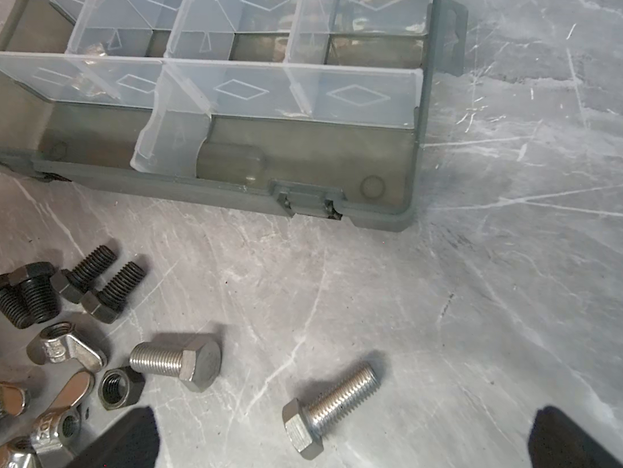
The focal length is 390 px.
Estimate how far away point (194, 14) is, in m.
0.236
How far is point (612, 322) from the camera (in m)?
0.194
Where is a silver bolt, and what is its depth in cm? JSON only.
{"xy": [307, 421], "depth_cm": 18.9}
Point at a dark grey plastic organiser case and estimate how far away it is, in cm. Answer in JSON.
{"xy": [249, 113], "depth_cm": 26.0}
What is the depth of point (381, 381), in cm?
20.6
